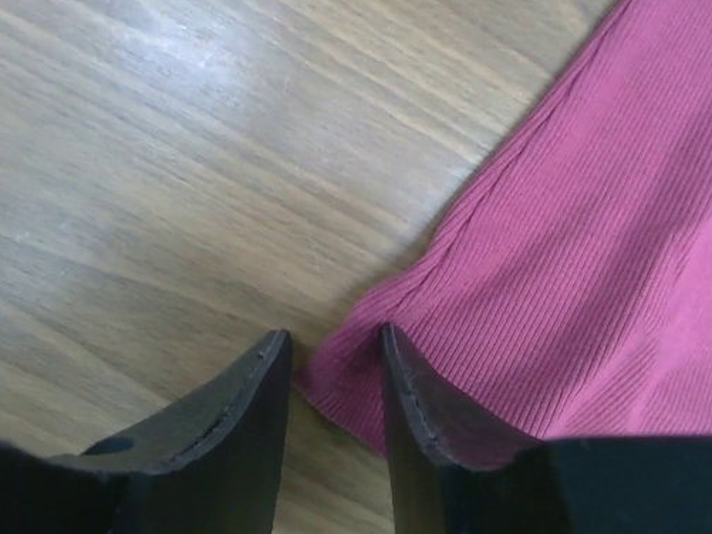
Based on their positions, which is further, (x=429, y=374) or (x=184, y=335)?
(x=184, y=335)

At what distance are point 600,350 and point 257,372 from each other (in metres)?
0.100

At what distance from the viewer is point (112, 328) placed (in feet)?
0.485

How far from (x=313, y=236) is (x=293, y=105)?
0.034 meters

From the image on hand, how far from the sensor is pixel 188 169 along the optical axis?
0.145 metres

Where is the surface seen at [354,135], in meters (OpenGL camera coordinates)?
(0.000, 0.035, -0.149)

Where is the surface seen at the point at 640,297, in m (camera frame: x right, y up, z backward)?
(0.082, -0.009, -0.161)

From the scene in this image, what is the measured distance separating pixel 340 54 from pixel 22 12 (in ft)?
0.259

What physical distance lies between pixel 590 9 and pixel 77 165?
142mm

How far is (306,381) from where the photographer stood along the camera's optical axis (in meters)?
0.154

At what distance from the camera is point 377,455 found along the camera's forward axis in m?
0.160

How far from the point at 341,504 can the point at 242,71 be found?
122 mm

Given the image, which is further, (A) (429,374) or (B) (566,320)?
(B) (566,320)

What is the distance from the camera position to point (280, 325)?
0.500 feet

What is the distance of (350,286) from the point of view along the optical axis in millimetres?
153

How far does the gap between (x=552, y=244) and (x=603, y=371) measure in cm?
3.8

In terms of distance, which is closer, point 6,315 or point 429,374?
point 429,374

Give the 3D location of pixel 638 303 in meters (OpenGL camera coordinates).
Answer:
(0.081, -0.010, -0.160)

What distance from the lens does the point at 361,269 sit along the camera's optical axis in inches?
6.03

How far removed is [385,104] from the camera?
5.85 inches

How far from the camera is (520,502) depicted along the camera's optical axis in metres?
0.037
